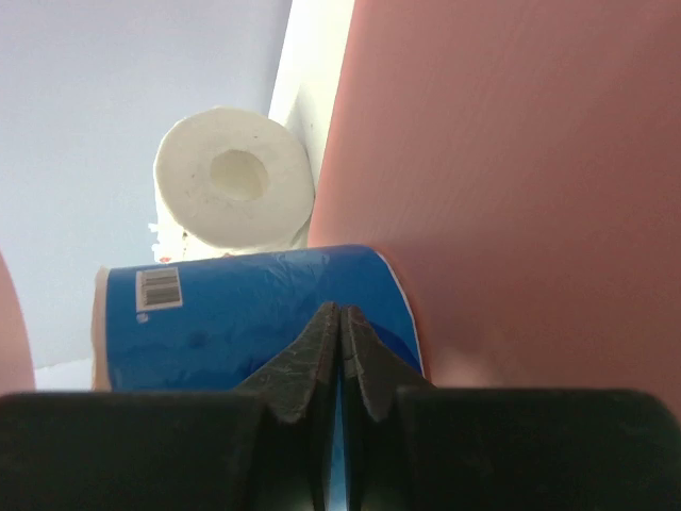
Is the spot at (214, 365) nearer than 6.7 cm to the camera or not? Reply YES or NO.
NO
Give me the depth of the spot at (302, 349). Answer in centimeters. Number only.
10.1
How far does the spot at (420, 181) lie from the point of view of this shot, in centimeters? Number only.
16.4
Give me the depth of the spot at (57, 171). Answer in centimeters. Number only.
43.9
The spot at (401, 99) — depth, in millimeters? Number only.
173
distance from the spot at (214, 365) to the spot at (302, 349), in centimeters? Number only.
4.4
